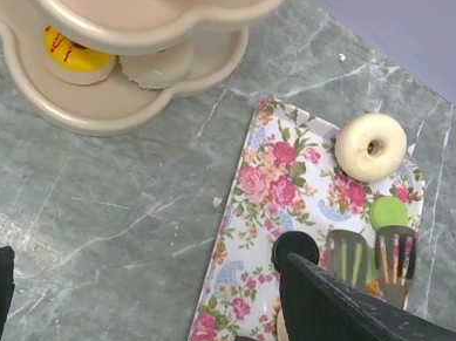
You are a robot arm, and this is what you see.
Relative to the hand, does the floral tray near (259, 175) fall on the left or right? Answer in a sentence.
Aligning the TCP with the floral tray near (259, 175) requires a shift to the right.
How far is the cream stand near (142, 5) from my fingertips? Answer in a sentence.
Distance from the claw tips to the cream stand near (142, 5) is estimated at 0.22 meters.
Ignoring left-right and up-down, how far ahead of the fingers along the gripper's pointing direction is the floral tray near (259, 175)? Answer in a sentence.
The axial distance from the jaws to the floral tray near (259, 175) is 0.23 meters.
